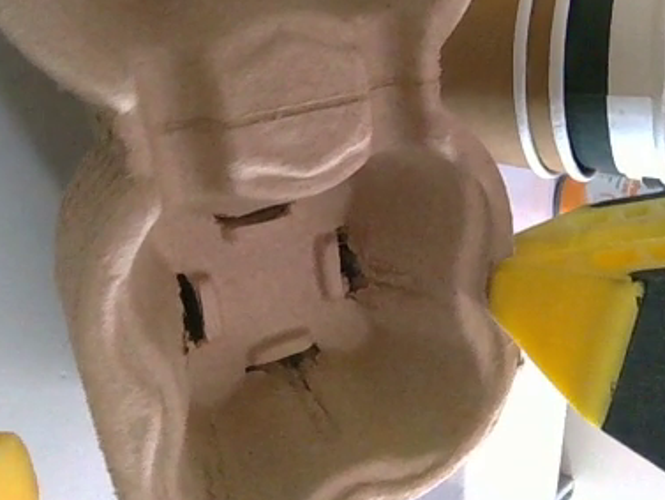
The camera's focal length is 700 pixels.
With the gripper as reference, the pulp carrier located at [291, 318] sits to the left.
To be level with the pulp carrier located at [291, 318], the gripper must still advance 7 centimeters.
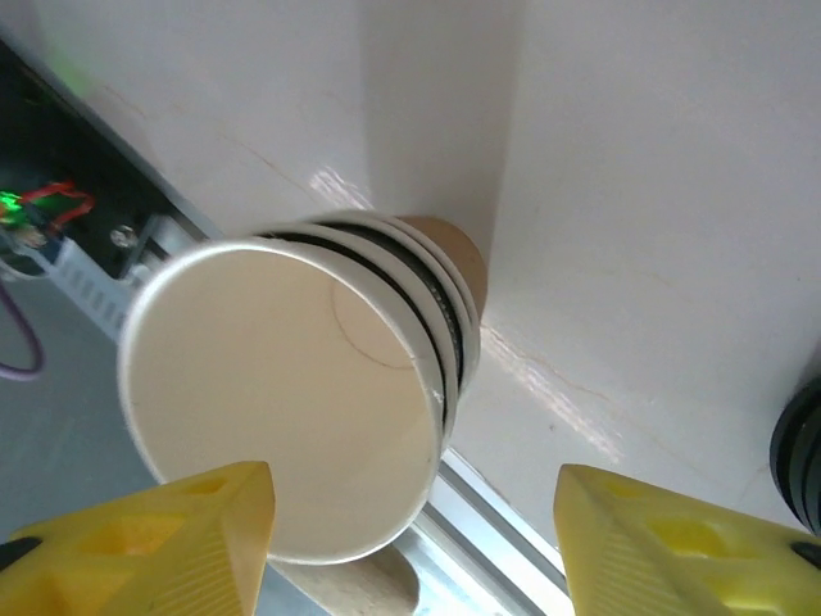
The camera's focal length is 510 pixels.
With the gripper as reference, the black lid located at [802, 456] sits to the right.
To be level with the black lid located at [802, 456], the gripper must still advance 8 centimeters.
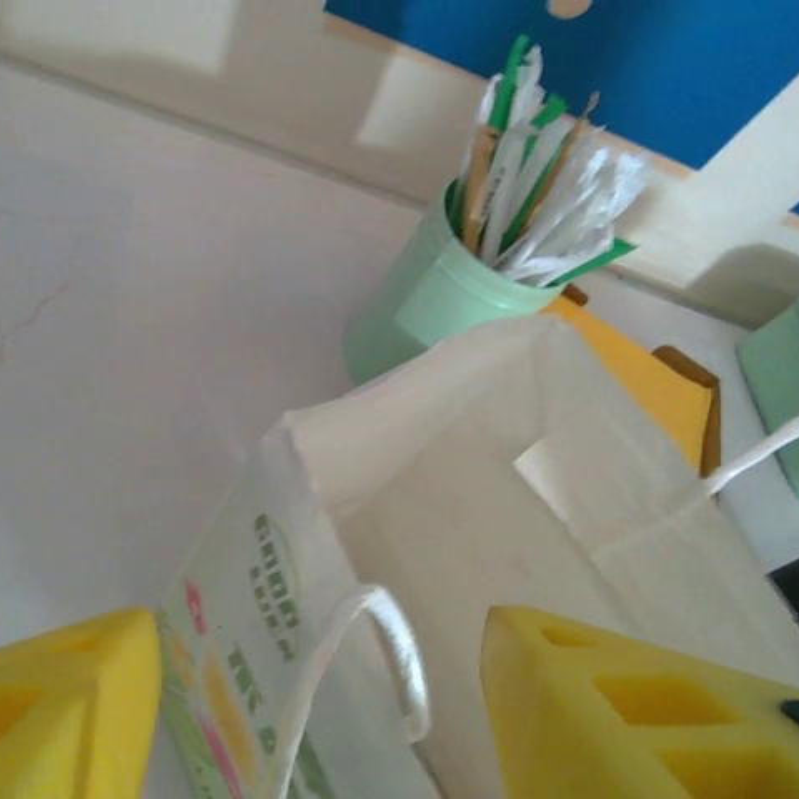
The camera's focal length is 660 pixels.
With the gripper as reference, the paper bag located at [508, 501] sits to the right.
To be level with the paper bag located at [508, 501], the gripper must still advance 14 centimeters.
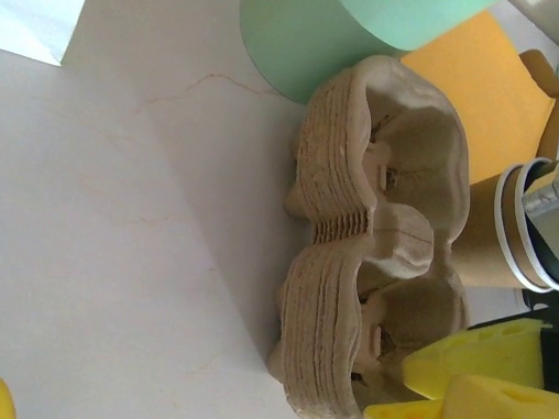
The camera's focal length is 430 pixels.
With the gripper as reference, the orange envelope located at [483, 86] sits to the right.
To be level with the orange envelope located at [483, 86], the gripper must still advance 34 centimeters.
